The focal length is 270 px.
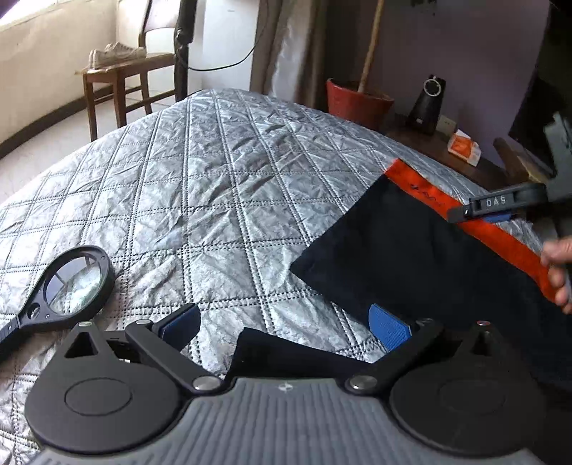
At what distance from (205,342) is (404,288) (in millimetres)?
160

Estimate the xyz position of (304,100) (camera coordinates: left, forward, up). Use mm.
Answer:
(-83, 968, 568)

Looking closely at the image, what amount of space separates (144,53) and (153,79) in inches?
18.54

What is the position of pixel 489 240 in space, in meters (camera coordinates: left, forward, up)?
(-0.263, 0.266, 0.001)

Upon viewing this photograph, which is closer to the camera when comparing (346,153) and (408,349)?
(408,349)

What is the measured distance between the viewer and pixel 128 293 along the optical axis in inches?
6.59

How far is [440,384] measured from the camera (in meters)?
0.052

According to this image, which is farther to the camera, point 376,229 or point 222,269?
point 376,229

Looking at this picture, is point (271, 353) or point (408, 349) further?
point (271, 353)

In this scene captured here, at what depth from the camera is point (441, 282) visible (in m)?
0.214

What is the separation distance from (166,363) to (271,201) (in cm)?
20.7

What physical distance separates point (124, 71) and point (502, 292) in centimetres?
124.8

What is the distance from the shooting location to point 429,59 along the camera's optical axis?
2.833 feet

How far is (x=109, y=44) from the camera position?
0.734 meters

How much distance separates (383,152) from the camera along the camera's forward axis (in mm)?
366

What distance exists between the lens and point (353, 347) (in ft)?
0.542

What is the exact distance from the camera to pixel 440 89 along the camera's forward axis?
0.761m
